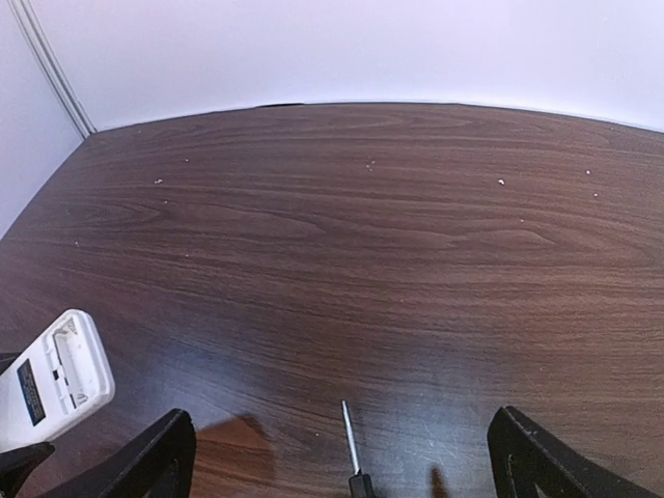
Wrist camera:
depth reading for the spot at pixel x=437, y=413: 0.20 metres
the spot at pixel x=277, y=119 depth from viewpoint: 0.47 metres
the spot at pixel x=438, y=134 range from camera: 0.39 metres
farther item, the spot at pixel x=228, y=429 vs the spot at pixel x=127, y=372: The spot at pixel x=127, y=372
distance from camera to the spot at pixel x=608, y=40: 0.31 metres
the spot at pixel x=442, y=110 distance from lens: 0.42 metres
